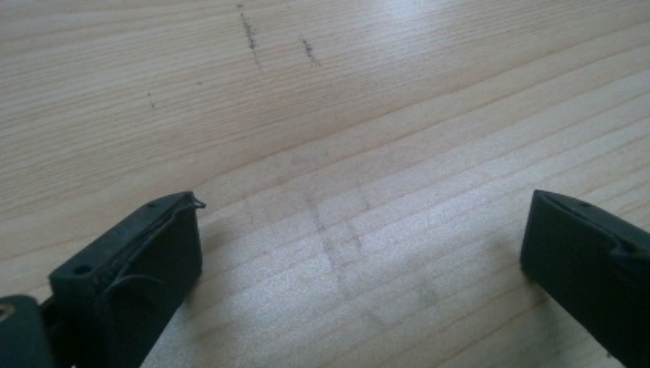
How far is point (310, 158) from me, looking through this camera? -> 11.4cm
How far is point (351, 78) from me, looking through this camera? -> 12.9cm
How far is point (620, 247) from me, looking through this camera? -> 6.2cm
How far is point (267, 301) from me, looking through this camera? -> 9.4cm
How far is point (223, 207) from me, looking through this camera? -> 10.6cm
